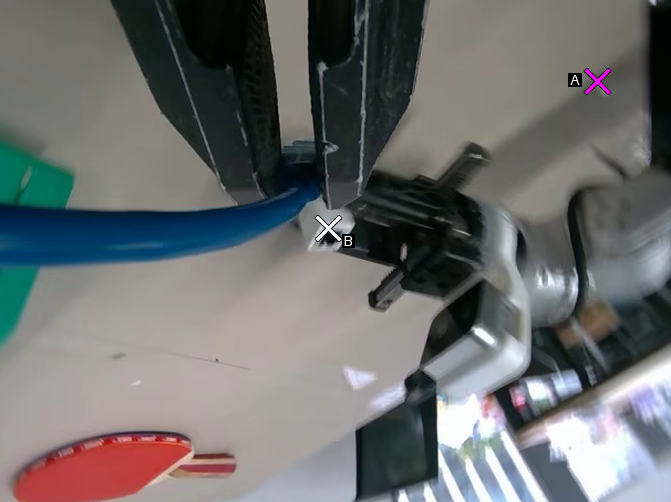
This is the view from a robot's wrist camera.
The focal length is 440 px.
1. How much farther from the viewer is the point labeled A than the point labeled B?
around 7.7 cm
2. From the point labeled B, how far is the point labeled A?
around 21.8 cm
